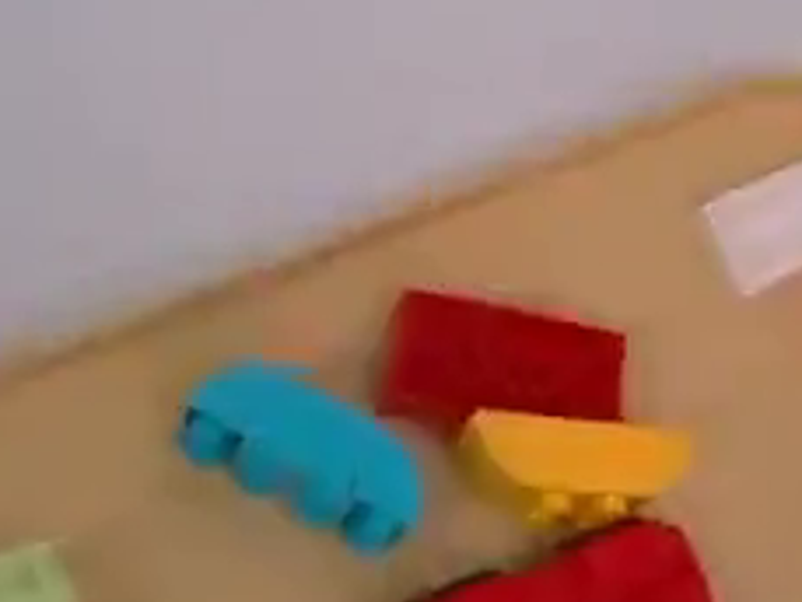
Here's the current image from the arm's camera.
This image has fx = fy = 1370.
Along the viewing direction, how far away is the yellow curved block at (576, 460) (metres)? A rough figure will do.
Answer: Somewhere near 0.36 metres.
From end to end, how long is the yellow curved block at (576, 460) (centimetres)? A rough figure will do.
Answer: 6 centimetres, roughly.
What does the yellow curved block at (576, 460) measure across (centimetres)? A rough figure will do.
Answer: About 3 centimetres across.
